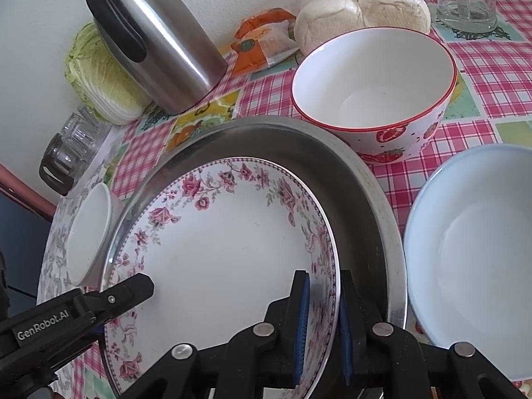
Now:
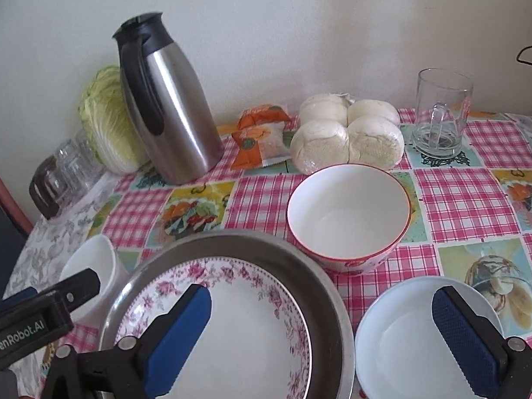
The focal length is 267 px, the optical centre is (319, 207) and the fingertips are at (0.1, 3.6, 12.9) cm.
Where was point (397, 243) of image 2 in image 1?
[443, 110]
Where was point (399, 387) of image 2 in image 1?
[476, 320]
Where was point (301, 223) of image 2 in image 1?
[315, 104]
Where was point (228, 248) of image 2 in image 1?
[227, 150]
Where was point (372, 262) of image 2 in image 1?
[414, 133]
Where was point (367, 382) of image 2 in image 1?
[427, 312]
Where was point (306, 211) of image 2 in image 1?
[320, 92]
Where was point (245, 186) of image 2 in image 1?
[252, 90]
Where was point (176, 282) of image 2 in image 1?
[171, 206]
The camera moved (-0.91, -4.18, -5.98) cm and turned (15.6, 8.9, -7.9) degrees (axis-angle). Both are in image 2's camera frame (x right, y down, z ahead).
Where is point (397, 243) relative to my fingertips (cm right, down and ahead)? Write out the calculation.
Same point in image 1: (443, 110)
Lens distortion: too large to triangulate
Depth by eye ≈ 21.4 cm
Right of the camera ≈ 6.5 cm
Down from the camera ≈ 3.0 cm
From the fingertips = (right, down, depth) - fingertips = (6.5, 3.0, 21.4) - (0.1, 3.6, 12.9) = (6.4, -0.6, 8.5) cm
Would closing now pinch that exact spot? no
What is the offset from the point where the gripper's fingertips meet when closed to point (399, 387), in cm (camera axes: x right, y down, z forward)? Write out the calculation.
Same point in image 1: (476, 320)
Lens distortion: too large to triangulate
Depth by eye ≈ 16.2 cm
Right of the camera ≈ 6.0 cm
Down from the camera ≈ 13.5 cm
From the fingertips = (right, down, depth) - fingertips = (6.0, 13.5, 16.2) - (0.1, 3.6, 12.9) = (5.9, 9.9, 3.3) cm
Would closing now pinch that exact spot? no
